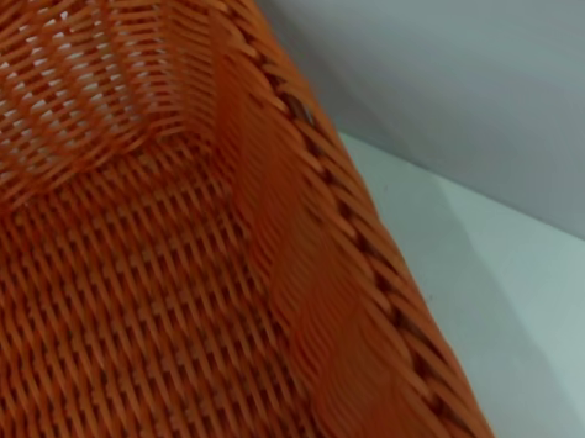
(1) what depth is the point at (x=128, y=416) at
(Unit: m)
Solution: 0.276 meters.
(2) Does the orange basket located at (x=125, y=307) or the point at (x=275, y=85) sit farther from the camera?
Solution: The orange basket located at (x=125, y=307).
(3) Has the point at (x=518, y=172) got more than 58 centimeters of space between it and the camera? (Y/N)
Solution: N.
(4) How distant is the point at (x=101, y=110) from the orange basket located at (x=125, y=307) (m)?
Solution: 0.083 meters.
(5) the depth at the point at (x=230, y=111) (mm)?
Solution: 279 millimeters.
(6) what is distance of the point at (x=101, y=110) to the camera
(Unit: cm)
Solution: 31.6 centimeters.
